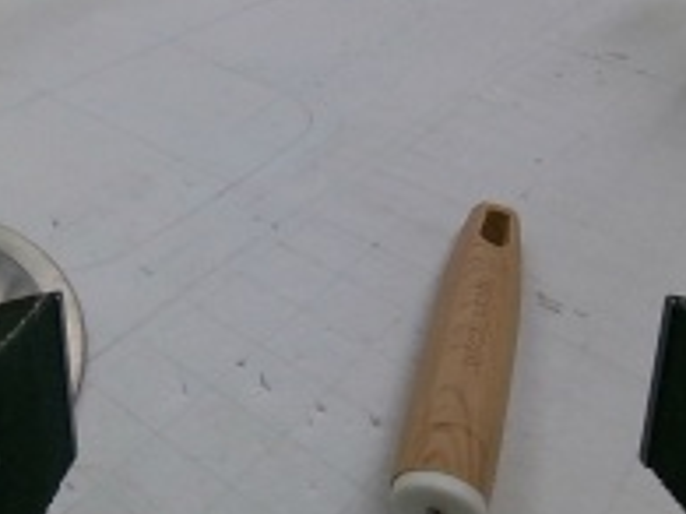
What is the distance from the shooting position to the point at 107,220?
24.6cm

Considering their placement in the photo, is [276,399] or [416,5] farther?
[416,5]

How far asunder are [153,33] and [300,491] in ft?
0.85

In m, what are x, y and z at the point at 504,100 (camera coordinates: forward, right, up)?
(0.341, 0.069, 0.067)

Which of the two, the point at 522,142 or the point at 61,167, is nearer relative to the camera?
the point at 61,167

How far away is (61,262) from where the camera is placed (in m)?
0.23

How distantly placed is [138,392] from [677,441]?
0.441 ft

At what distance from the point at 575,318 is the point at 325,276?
7.6 cm

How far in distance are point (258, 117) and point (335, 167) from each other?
4.4 cm

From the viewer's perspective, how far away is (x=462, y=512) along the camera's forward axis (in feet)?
0.51

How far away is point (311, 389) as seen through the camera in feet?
0.65

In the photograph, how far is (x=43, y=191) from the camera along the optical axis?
0.26m

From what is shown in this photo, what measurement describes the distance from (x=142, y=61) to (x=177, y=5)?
0.07 meters

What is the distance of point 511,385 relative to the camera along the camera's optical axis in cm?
20.8

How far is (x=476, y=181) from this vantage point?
0.29 m

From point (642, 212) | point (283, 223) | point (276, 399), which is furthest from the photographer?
point (642, 212)

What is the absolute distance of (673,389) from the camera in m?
0.10

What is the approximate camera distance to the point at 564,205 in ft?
0.92

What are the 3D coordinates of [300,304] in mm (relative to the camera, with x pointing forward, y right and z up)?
(225, -13, -14)

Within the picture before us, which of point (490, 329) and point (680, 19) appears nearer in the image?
point (490, 329)

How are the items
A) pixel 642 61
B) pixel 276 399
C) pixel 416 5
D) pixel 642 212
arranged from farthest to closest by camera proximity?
pixel 416 5
pixel 642 61
pixel 642 212
pixel 276 399

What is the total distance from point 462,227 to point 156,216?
103mm

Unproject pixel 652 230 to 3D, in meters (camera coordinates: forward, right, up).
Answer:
(0.273, 0.106, 0.009)
